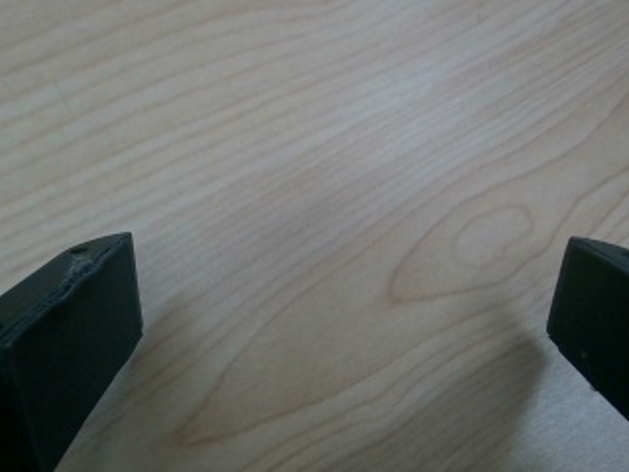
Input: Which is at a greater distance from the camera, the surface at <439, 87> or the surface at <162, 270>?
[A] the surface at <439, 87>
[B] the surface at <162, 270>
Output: A
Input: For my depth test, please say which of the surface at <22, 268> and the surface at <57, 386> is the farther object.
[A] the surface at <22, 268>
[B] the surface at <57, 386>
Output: A
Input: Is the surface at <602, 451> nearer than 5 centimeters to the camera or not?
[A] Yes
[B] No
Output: B
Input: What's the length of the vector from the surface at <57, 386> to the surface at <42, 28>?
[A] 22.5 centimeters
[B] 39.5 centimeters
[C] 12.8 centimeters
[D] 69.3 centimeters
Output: C
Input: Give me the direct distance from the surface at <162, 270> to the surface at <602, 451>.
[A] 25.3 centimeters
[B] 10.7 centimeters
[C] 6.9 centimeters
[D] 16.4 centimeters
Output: B
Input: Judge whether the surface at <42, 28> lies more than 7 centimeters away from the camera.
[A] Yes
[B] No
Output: A
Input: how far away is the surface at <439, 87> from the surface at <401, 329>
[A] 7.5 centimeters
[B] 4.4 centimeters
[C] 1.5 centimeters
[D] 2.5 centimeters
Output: A
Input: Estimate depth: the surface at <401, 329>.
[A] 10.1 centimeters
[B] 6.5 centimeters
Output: A
